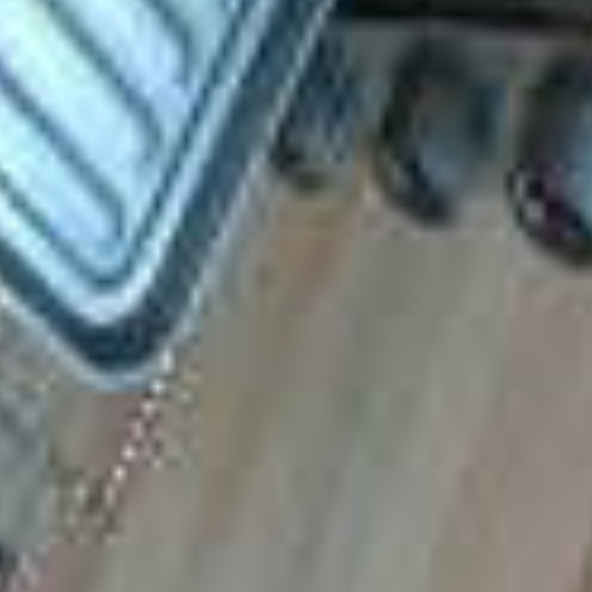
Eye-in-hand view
whats closer to the camera the point at (463, 405) or the oven knobs near (453, 128) the oven knobs near (453, 128)
Between the ribbed pan near (138, 42) and the point at (472, 472), what's closest to the camera? the ribbed pan near (138, 42)
depth of the point at (205, 338) 49.2 centimeters
Estimate the distance from the camera to the point at (157, 539). 48.0 centimeters
How far from the camera would you say the point at (148, 587) is? 47.9 centimeters
Between the point at (90, 348) and the point at (348, 529), how much farther out is the latter? 20.1 centimeters
Quick check: how far is the point at (348, 529) from the oven knobs near (453, 128)? 20.9 centimeters
